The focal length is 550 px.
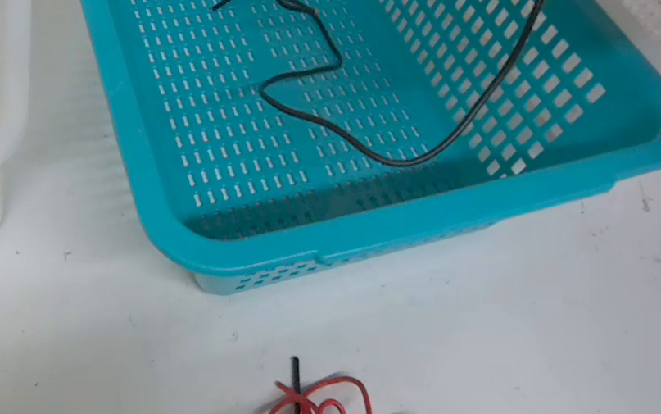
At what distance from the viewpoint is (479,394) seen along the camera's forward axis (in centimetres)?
31.7

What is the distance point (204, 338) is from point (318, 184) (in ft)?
0.40

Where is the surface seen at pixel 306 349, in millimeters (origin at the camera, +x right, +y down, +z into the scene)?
(-15, 74, 302)

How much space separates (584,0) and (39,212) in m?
0.32

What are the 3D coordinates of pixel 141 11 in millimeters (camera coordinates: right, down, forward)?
(-146, -140, 408)

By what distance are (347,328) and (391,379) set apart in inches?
1.33

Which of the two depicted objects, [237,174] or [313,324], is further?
[237,174]

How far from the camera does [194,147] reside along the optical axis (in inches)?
13.87

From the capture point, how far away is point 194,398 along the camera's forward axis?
0.886ft

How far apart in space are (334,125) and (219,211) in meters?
0.10

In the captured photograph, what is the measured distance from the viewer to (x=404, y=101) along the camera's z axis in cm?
42.0

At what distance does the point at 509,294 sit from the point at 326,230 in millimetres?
176

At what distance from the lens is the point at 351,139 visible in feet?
1.26

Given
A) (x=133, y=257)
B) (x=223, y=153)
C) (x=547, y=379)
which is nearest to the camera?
(x=133, y=257)

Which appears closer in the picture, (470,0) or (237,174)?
(237,174)

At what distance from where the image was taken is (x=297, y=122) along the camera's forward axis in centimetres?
38.5

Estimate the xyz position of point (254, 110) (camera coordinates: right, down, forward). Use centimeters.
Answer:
(-5.5, -6.2, 38.2)

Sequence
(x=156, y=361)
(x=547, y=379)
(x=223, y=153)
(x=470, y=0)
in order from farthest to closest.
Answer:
(x=470, y=0)
(x=223, y=153)
(x=547, y=379)
(x=156, y=361)

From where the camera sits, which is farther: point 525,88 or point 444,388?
point 525,88

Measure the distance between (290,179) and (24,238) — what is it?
0.17 meters

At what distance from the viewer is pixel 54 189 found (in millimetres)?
310

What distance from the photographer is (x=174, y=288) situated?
0.30 m

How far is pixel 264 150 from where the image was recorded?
0.37 meters
